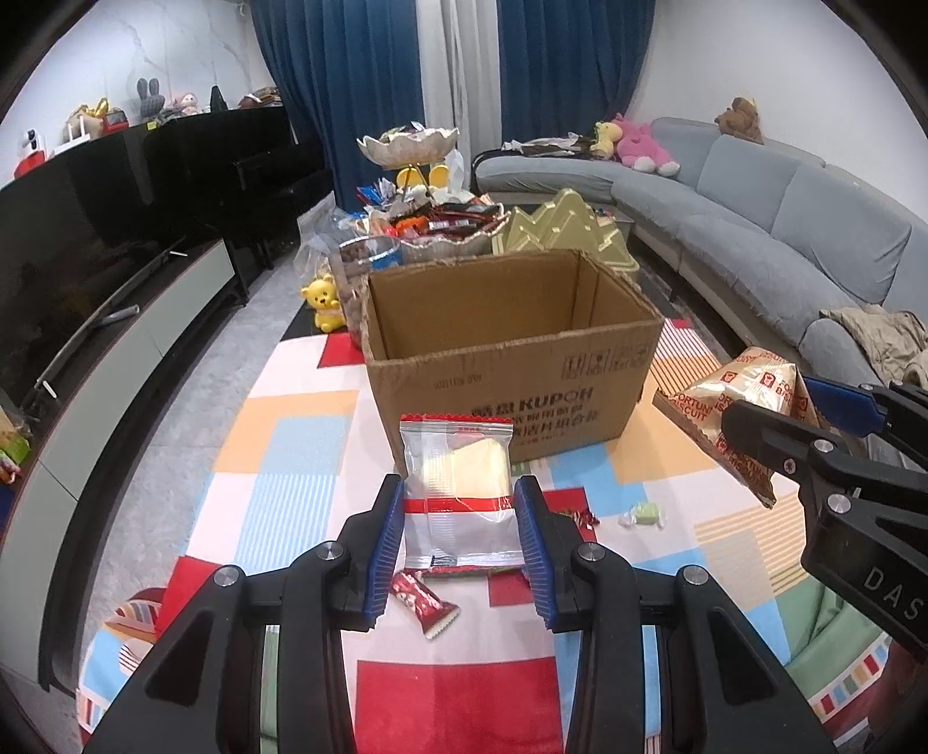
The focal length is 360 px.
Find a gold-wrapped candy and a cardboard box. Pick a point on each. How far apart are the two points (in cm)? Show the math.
Gold-wrapped candy: at (761, 378), depth: about 10.3 cm
Cardboard box: at (549, 341), depth: about 23.3 cm
Gap across the image: about 6.5 cm
Depth gap = 23.3 - 10.3 = 13.0 cm
Distance = sqrt(gap across the image^2 + depth gap^2) = sqrt(6.5^2 + 13.0^2) = 14.5 cm
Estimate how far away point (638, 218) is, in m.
1.413
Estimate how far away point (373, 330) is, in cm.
29.1
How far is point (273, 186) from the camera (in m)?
1.527
